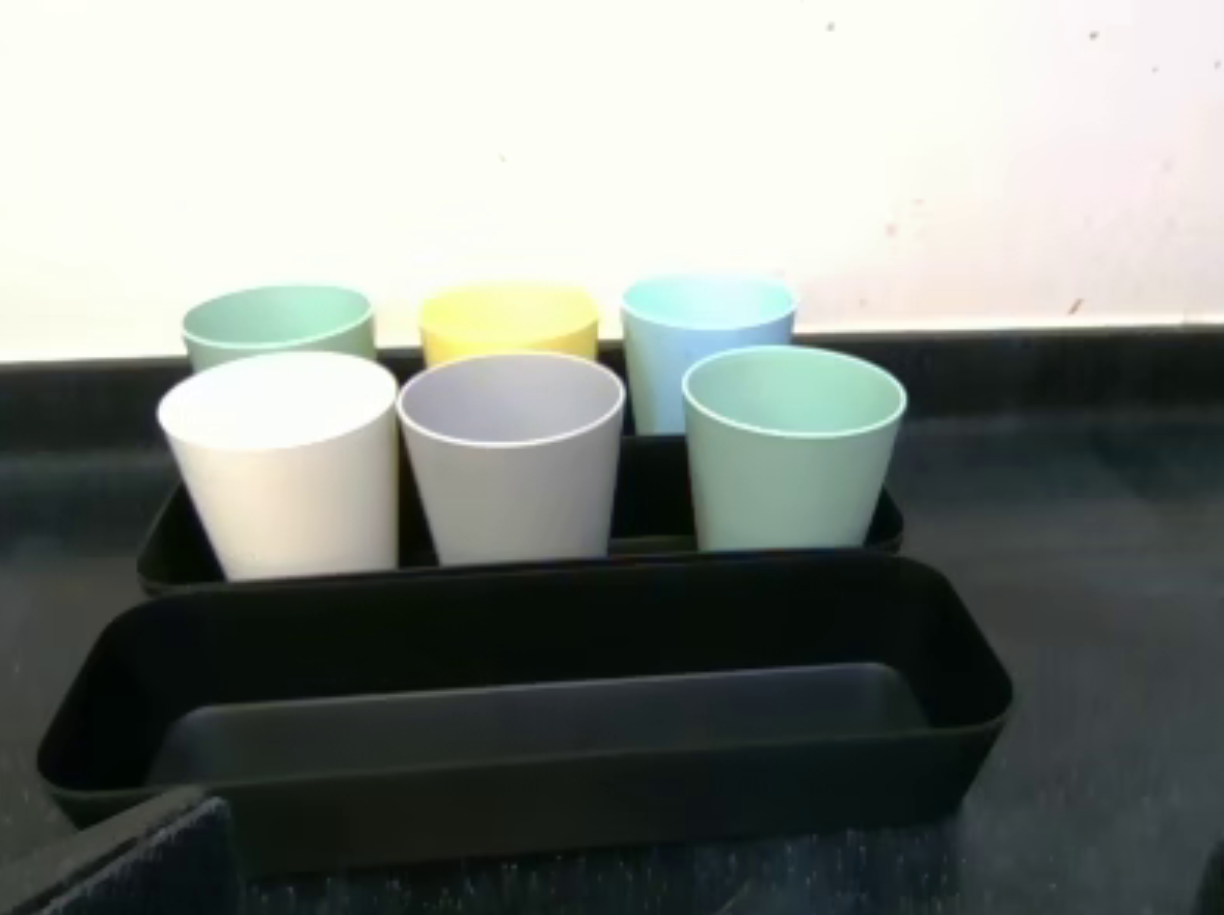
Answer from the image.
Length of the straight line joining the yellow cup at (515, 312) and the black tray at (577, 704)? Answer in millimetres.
around 181 mm
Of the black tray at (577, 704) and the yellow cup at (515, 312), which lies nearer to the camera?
the black tray
